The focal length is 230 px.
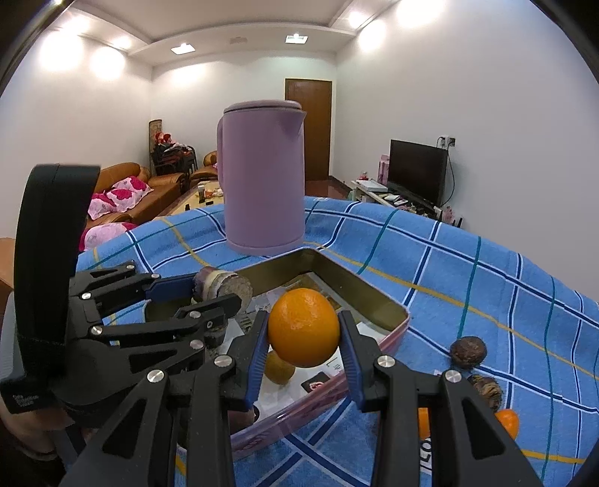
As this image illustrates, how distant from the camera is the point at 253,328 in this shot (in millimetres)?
102

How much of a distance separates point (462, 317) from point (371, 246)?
171mm

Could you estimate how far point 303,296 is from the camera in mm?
116

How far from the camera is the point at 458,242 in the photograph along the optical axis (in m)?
0.29

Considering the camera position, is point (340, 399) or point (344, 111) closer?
point (340, 399)

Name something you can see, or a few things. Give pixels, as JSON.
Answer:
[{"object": "small orange", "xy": [507, 423]}]

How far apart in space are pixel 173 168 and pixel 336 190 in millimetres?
2813

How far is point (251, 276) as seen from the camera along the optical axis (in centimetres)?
24.0

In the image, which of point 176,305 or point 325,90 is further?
point 325,90

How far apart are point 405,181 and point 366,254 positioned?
1.81 m

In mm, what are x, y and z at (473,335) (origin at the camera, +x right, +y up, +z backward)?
(193, -88, -197)

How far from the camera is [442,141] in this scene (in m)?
1.37

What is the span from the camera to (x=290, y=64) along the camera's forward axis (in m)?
3.10

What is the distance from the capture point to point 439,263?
282 mm

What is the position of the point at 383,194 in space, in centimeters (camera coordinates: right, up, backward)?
(75.8, 60.1, -200.9)

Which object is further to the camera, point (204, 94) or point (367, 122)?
point (204, 94)

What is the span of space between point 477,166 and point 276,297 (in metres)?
1.62

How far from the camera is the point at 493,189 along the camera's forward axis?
1.02 metres
